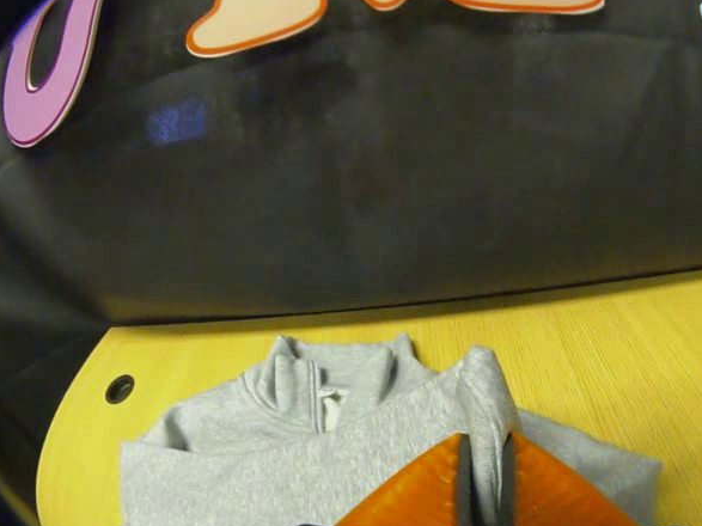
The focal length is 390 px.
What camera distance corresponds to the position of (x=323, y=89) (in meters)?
0.298

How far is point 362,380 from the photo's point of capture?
0.325 meters

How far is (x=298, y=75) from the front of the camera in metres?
0.288

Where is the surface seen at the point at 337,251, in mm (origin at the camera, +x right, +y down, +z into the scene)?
(-14, -13, 395)

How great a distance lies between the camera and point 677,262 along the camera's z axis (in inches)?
12.96

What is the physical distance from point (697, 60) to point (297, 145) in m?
0.389

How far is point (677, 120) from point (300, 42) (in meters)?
0.350

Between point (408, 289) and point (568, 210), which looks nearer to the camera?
point (568, 210)

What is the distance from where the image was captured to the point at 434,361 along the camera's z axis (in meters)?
0.365

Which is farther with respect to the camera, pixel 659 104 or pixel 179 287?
pixel 179 287

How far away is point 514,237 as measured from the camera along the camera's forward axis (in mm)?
341

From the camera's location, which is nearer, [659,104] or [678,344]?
[659,104]

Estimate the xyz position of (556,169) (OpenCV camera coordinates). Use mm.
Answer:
(175, -99, 293)

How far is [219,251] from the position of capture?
39.2 cm

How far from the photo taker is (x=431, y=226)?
36.2cm

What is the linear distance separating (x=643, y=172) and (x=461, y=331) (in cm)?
27.0

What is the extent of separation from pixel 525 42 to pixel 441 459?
0.329 m

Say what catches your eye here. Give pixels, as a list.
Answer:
- grey sweatshirt (255, 477)
